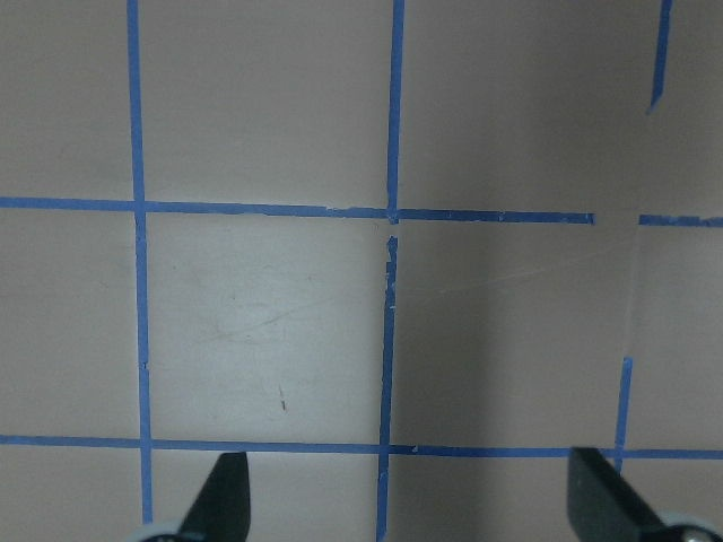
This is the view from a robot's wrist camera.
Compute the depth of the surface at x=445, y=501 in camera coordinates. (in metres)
Roughly 0.539 metres.
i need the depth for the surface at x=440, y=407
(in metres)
Roughly 0.525 metres.
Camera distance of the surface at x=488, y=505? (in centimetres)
Roughly 54.0 centimetres.
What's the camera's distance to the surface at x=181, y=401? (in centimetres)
Roughly 52.2 centimetres.
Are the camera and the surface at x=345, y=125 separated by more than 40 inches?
No.
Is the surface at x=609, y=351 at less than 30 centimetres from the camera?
No.
